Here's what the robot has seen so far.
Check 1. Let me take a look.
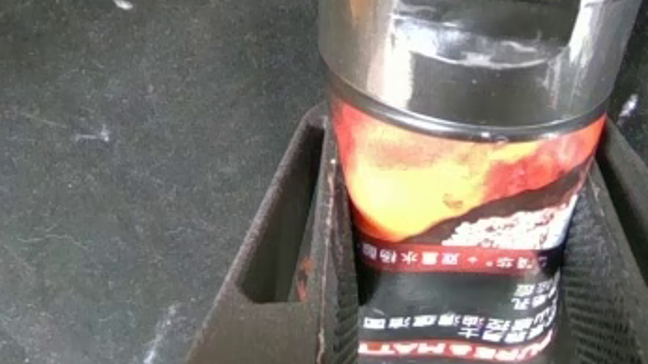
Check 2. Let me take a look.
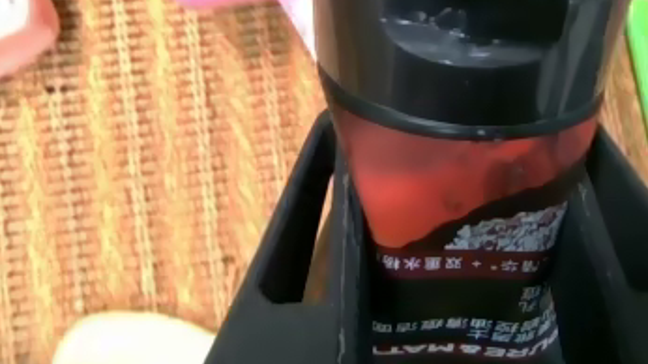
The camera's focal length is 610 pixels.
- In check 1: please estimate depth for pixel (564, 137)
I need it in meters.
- 0.085 m.
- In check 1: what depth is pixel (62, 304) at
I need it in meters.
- 0.165 m.
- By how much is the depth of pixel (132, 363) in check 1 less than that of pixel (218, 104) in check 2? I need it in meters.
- 0.090 m.
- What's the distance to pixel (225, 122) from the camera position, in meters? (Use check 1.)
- 0.136 m.
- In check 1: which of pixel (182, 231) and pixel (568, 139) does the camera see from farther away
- Pixel (182, 231).
